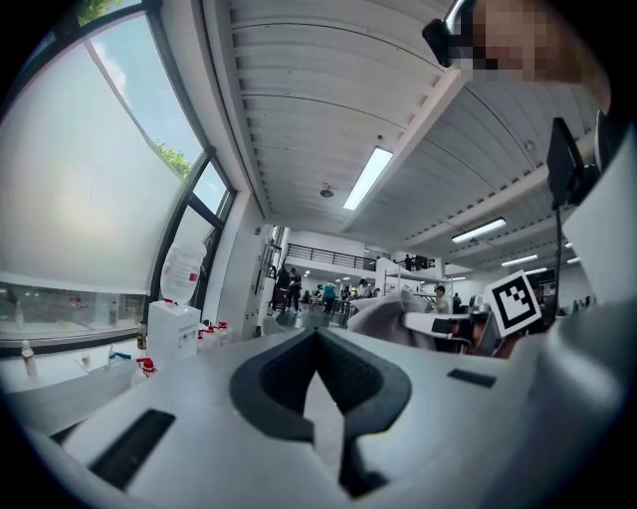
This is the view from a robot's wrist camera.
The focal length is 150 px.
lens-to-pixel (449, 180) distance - 1.6 meters
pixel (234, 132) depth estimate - 1.3 meters
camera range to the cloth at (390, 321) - 0.2 meters
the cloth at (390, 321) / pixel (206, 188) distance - 2.4 meters
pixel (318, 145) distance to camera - 1.6 meters
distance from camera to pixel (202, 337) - 1.2 meters
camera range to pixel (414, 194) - 2.1 meters
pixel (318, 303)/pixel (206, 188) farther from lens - pixel (318, 303)
